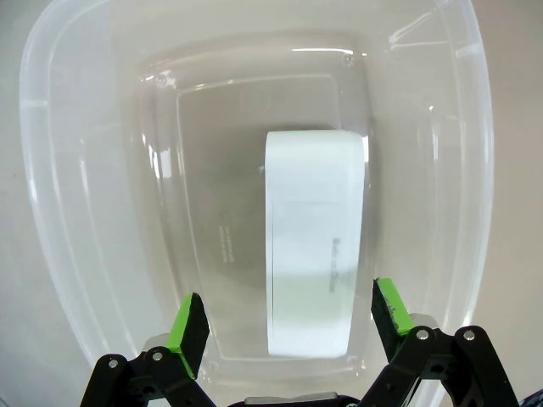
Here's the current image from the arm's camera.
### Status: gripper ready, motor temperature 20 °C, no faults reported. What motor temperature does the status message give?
20 °C

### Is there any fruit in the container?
No, there isn't.

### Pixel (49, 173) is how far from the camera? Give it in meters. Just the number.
0.128

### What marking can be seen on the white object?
There is a small patch of faint grey print near its right edge.

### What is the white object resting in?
It is resting in a clear plastic container.

